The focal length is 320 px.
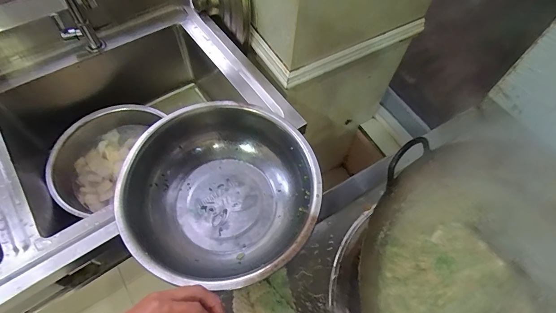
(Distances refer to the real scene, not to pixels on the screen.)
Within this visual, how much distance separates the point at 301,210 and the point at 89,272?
23.22 inches

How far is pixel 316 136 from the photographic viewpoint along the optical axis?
3.899 feet

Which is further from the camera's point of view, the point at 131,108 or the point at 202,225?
the point at 131,108

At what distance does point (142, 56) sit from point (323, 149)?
0.728 m

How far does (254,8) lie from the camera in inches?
31.13

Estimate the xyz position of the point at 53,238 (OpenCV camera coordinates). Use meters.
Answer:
(-0.424, 0.155, 0.611)

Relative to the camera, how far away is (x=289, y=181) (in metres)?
0.644

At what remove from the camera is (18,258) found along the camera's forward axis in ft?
1.943

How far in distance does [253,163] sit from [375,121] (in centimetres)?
84.5

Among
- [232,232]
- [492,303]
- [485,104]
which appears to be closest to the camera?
[492,303]

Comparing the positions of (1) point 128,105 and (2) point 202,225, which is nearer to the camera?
(2) point 202,225

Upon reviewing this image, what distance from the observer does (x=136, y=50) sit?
952mm

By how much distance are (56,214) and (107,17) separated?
22.74 inches

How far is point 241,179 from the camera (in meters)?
0.675

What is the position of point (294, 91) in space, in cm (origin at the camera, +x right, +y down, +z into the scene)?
(4.7, -18.2, 90.8)

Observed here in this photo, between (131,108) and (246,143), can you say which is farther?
(131,108)

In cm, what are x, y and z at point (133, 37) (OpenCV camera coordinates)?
(-40.6, -33.5, 91.1)

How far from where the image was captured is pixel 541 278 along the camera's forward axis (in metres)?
0.465

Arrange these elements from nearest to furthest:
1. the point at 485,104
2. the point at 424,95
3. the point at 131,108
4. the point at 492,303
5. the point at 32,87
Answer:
the point at 492,303
the point at 485,104
the point at 32,87
the point at 131,108
the point at 424,95

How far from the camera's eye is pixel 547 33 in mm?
581

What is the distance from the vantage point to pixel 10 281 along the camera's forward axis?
1.848 ft

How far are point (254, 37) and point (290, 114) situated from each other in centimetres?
22.6

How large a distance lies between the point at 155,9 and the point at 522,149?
1.036 m
